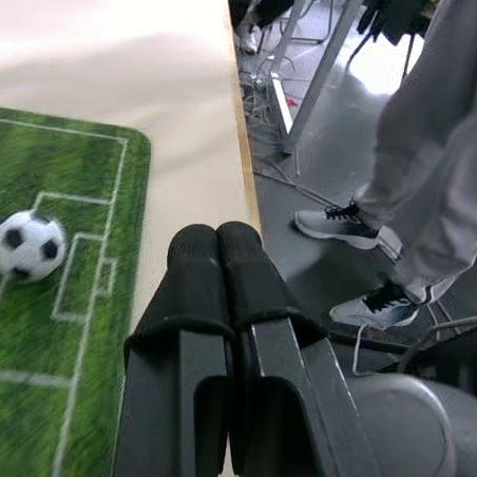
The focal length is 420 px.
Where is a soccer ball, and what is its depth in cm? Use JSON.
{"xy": [29, 242], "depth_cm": 13.6}
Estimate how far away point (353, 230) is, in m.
1.120
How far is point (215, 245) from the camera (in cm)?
9.4
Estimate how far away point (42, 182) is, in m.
0.183
